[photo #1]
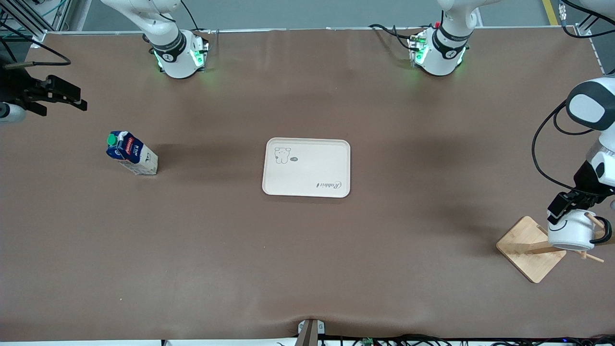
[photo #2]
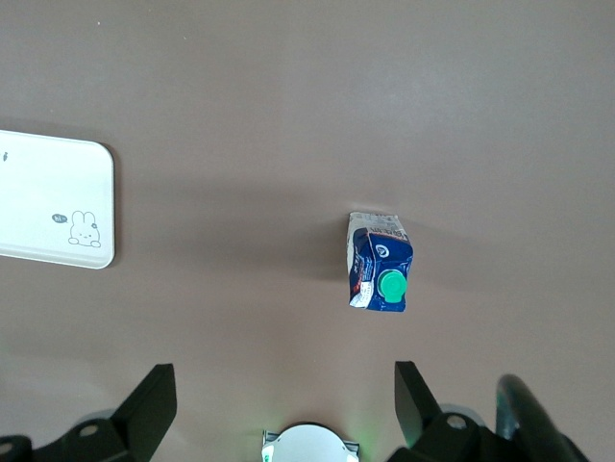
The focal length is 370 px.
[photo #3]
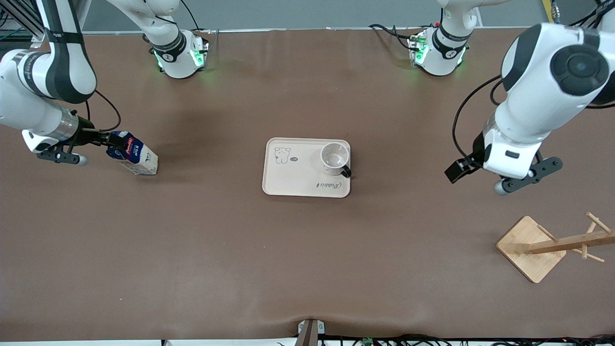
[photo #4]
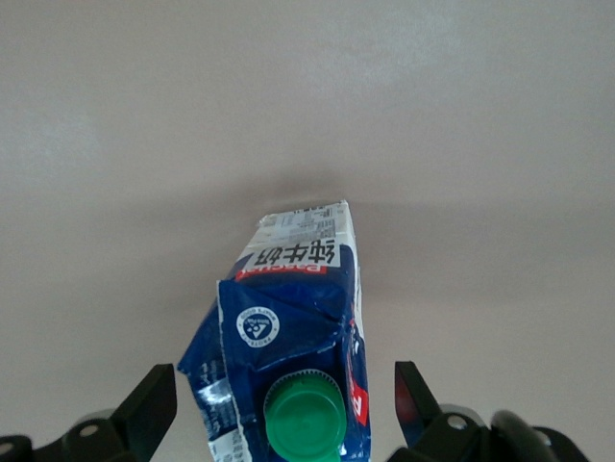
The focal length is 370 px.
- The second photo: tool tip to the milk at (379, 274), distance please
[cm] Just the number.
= 26.7
